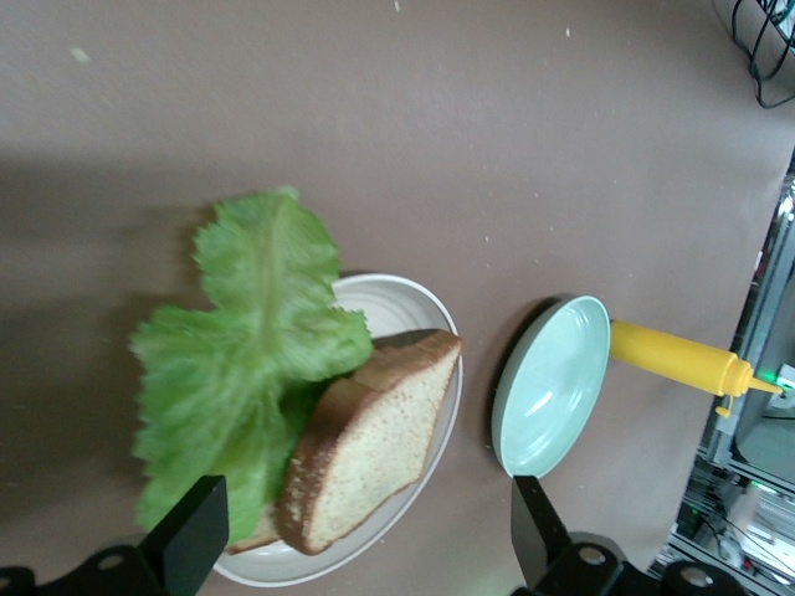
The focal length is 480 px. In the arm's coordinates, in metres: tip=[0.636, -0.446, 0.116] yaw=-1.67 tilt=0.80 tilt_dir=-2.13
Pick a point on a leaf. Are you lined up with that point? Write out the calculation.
Leaf: at (247, 360)
Spot straight below the gripper: (266, 397)
Offset right in the image: about -0.004 m
Offset up in the image: about 0.019 m
Image right, in the arm's axes = (cos(yaw), sin(yaw)) = (cos(-1.67), sin(-1.67)) = (-0.099, -0.995)
Image up, in the arm's axes = (-sin(yaw), cos(yaw)) = (0.995, -0.099)
Move = offset right * image right + offset up * image up = -0.004 * (-0.099, -0.995) + 0.019 * (0.995, -0.099) = (0.019, 0.002) m
New position = tip + move = (0.636, -0.446) + (0.019, 0.002) = (0.655, -0.444) m
Distance to move = sqrt(0.019^2 + 0.002^2) = 0.019 m
Lined up (within 0.02 m)? 0.019 < 0.02, so yes
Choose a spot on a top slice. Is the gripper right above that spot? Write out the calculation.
Top slice: at (372, 448)
Spot straight below the gripper: (266, 397)
Offset right in the image: about 0.042 m
Offset up in the image: about -0.042 m
Image right, in the arm's axes = (cos(yaw), sin(yaw)) = (cos(-1.67), sin(-1.67)) = (-0.099, -0.995)
Image up, in the arm's axes = (-sin(yaw), cos(yaw)) = (0.995, -0.099)
Move = offset right * image right + offset up * image up = 0.042 * (-0.099, -0.995) + (-0.042) * (0.995, -0.099) = (-0.046, -0.038) m
New position = tip + move = (0.636, -0.446) + (-0.046, -0.038) = (0.590, -0.484) m
Distance to move = sqrt((-0.046)^2 + (-0.038)^2) = 0.060 m
Lined up (within 0.02 m)? 0.060 >= 0.02, so no
